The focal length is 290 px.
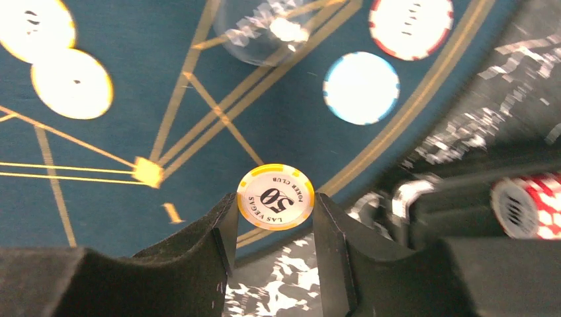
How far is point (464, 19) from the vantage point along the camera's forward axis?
0.509ft

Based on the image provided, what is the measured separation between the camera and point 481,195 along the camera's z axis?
0.183 m

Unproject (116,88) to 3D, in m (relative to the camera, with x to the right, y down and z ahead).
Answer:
(-0.097, -0.043, 0.168)

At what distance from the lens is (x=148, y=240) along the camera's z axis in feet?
0.668

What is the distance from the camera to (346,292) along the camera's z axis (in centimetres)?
6.7

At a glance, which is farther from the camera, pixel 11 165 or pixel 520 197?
pixel 11 165

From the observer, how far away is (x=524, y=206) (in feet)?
0.529

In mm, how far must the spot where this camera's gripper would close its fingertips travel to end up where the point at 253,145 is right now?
45

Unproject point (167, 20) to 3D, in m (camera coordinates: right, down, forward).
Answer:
(-0.062, -0.077, 0.156)

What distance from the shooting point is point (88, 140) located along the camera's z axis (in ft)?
0.586

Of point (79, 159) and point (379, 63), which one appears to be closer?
point (379, 63)

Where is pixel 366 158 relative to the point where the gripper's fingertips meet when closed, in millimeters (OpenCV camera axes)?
(56, -21, 33)

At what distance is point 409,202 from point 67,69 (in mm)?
210

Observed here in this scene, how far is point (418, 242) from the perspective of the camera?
0.168 m

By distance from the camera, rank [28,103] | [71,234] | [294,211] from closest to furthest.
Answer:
1. [294,211]
2. [28,103]
3. [71,234]

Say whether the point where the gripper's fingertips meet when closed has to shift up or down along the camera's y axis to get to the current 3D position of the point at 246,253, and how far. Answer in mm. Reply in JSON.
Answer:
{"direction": "down", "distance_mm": 48}

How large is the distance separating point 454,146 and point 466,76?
0.145 feet

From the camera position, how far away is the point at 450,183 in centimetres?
15.7

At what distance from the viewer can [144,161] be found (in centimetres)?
18.4

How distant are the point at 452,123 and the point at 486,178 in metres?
0.040

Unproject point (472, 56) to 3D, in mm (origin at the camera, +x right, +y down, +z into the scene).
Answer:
(110, -60, 163)

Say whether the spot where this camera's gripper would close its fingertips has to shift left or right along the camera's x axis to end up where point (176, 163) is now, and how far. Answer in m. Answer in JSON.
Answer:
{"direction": "left", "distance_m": 0.065}

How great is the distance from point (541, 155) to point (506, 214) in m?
0.040

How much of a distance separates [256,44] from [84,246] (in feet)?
0.611

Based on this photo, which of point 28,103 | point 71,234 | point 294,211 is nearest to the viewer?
point 294,211

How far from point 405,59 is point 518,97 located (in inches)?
3.12
